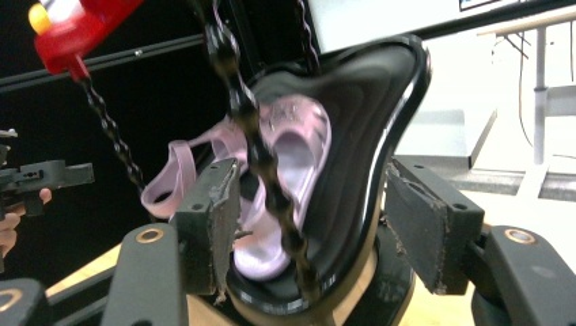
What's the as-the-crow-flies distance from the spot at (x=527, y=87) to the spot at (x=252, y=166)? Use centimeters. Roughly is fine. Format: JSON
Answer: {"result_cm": 193}
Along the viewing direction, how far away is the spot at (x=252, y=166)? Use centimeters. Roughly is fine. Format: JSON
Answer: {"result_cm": 15}
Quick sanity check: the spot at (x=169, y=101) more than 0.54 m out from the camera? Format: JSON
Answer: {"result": true}
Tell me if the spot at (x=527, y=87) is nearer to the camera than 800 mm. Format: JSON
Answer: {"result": false}
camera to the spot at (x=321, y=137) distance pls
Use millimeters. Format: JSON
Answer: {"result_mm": 267}
